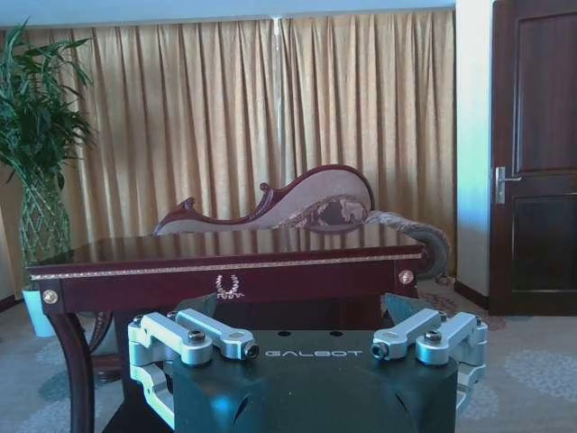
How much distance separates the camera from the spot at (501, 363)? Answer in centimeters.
Roughly 180.4 centimeters.
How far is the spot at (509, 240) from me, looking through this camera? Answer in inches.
The camera is 90.9 inches from the spot at (509, 240).
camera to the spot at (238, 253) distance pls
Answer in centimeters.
Close to 108.0 centimeters.
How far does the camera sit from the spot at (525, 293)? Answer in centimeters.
Depth: 231.9 centimeters.
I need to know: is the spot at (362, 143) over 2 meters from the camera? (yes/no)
yes
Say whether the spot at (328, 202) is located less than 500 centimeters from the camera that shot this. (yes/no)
yes
